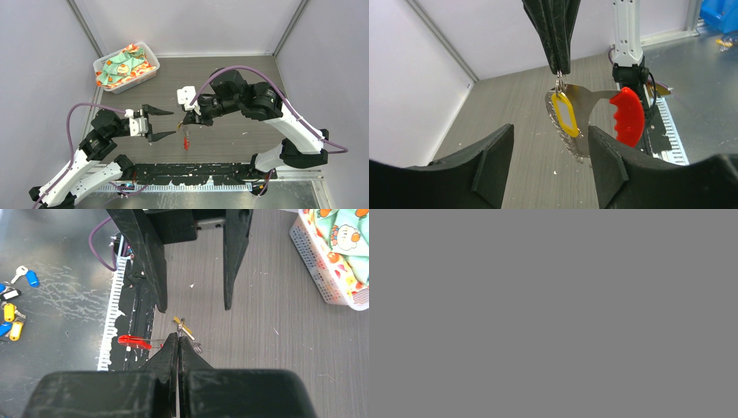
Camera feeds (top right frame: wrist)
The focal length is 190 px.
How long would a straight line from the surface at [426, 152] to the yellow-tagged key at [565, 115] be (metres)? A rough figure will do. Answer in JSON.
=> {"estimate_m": 0.80}
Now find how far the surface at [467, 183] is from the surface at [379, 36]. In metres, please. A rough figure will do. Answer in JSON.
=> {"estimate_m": 0.85}
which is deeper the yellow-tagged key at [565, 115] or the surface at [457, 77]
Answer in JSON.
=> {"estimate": "surface at [457, 77]"}
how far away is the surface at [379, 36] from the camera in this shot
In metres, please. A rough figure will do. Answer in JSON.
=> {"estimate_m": 0.64}
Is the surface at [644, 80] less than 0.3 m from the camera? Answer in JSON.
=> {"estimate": false}
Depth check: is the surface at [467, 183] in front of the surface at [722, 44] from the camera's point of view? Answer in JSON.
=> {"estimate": true}
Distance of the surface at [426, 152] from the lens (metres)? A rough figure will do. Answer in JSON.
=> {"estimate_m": 0.74}
